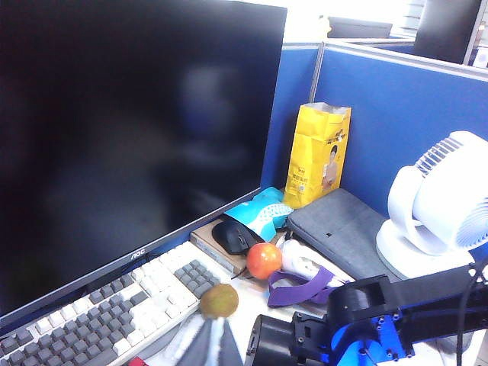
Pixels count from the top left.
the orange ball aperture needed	7 cm
